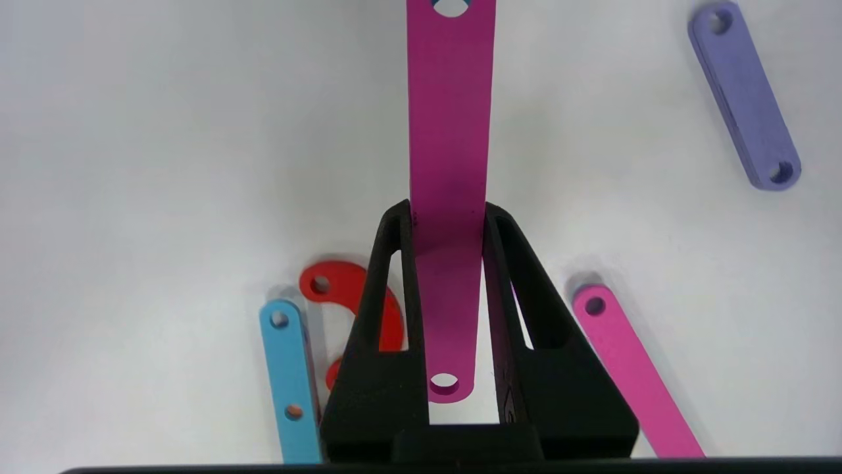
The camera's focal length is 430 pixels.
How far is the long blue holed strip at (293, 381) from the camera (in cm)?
21.5
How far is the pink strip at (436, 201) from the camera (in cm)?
12.2
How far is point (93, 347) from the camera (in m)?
0.228
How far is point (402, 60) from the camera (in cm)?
19.1
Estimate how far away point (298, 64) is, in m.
0.195
